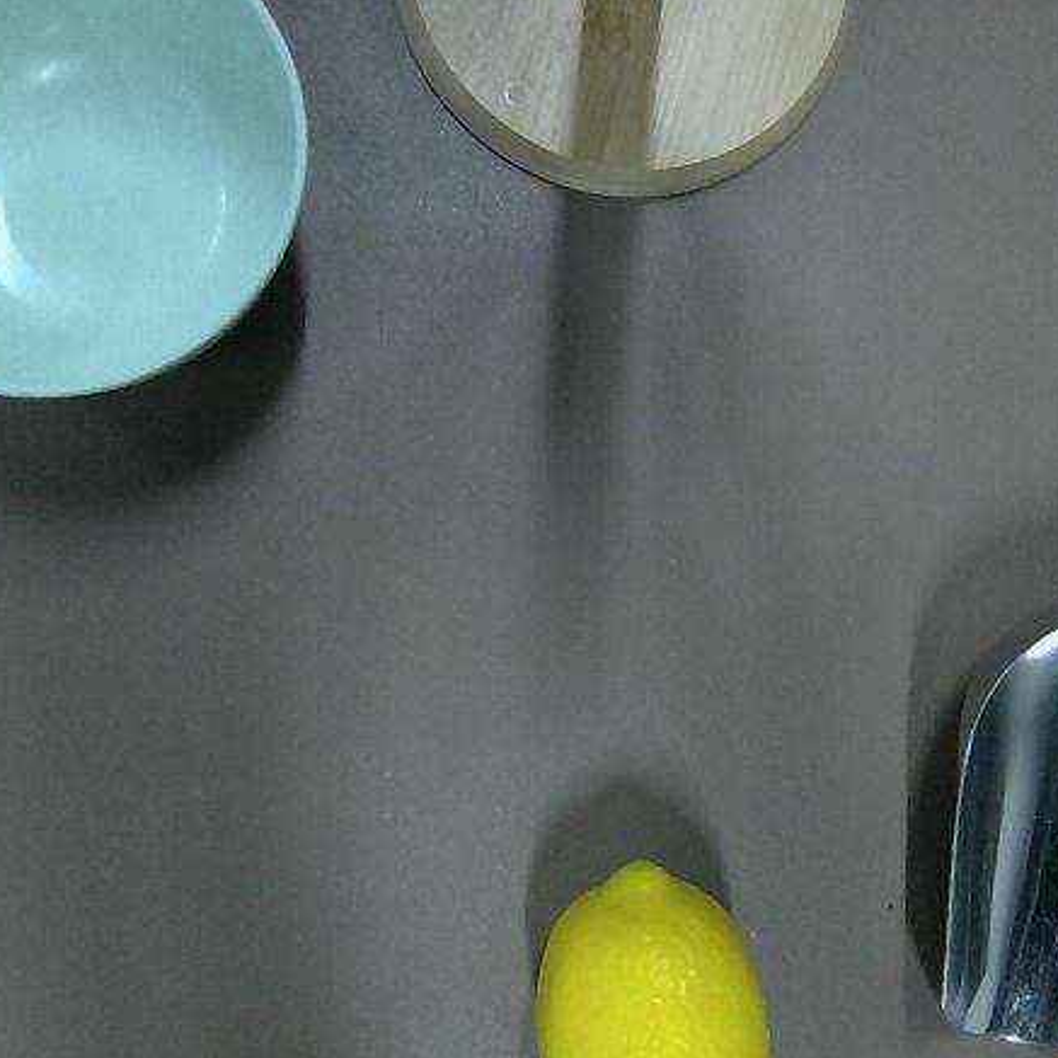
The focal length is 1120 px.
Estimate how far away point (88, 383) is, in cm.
28.5
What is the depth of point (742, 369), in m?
0.365
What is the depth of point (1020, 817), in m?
0.343
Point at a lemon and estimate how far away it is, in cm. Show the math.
Pixel: (650, 1015)
Edge pixels: (538, 980), (759, 980)
Size in the image = 759 − 538 = 221 px
True size ≈ 6.0 cm
Depth = focal length × true size / size in the image = 1120 × 6.0 / 221 = 30.4 cm
